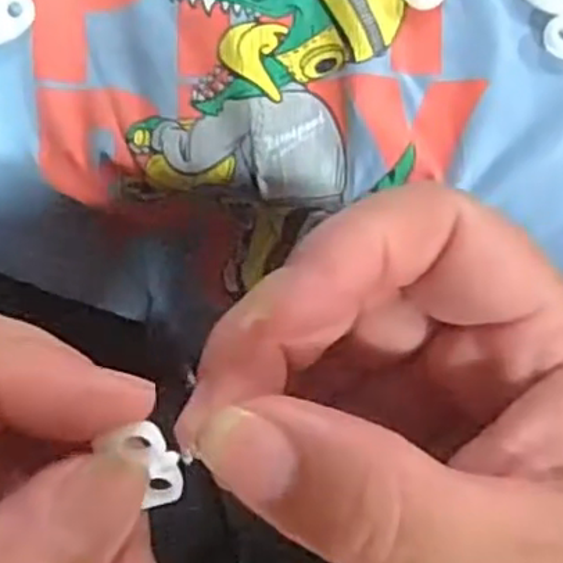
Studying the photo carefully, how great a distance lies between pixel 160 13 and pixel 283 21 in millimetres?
42

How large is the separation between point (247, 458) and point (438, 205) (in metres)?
0.06

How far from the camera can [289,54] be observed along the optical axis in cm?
25.5

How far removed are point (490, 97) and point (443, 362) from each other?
0.444 feet

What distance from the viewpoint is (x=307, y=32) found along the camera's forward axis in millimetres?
256

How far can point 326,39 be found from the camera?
256 mm

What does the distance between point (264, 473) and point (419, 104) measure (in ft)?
0.53

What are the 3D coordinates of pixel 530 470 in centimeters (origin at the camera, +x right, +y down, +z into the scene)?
(4.3, 3.2, 14.4)

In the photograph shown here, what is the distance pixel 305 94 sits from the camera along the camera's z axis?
0.26 meters

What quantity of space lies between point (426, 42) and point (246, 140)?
0.07 metres

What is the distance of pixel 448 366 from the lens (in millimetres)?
154

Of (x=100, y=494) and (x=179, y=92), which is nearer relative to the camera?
(x=100, y=494)

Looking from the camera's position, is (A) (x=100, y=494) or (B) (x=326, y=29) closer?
(A) (x=100, y=494)

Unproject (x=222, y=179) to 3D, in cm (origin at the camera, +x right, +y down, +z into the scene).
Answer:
(-1.9, -3.4, 25.5)

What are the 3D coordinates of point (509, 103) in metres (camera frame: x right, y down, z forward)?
(0.075, -0.059, 0.261)

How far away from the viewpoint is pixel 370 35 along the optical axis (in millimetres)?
252

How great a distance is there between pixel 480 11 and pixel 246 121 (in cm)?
8.9

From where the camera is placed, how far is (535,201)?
10.29 inches

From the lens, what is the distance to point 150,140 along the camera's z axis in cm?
24.9

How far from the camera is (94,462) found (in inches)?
5.26
